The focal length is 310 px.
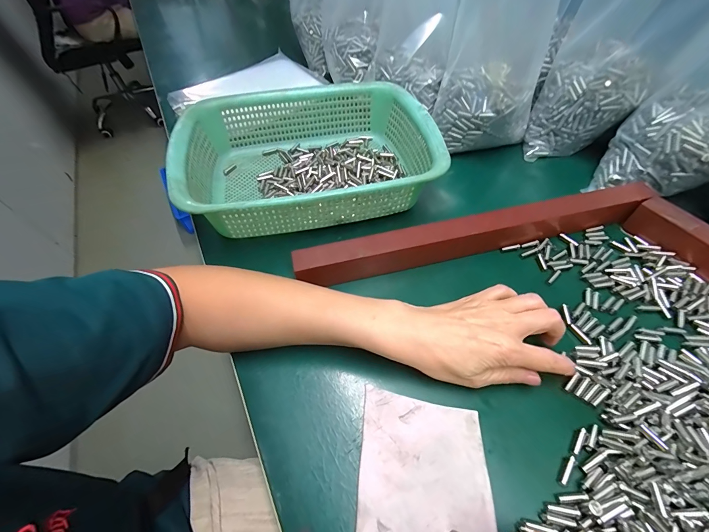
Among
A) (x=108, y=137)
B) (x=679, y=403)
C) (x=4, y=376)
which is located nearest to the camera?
(x=4, y=376)

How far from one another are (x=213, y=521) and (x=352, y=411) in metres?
0.24

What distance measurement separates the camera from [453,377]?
245 millimetres

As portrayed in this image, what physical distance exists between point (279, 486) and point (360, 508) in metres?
0.06

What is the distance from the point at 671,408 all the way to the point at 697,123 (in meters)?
0.29

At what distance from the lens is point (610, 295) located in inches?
12.07

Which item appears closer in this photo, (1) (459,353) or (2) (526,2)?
(1) (459,353)

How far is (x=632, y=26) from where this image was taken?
0.33m

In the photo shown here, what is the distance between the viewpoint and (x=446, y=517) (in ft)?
0.69

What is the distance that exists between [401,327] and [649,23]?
1.319ft

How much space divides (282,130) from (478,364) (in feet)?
1.32

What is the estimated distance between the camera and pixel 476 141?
43.5 cm

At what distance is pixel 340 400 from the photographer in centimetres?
26.1

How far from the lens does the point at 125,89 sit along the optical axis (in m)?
1.82

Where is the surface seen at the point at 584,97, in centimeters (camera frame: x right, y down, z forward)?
(28.2, -20.8, 38.5)

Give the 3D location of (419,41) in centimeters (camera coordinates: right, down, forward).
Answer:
(8.9, -31.0, 43.2)

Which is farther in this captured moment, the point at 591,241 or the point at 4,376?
the point at 591,241

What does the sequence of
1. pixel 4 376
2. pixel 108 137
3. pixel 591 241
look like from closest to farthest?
pixel 4 376 < pixel 591 241 < pixel 108 137

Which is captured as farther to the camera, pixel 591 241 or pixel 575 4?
pixel 575 4

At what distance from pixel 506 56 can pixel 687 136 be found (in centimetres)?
21.3

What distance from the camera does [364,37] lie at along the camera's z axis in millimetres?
522

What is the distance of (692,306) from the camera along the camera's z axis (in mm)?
293

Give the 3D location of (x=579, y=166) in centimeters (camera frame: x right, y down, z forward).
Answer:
(33.7, -14.8, 46.8)
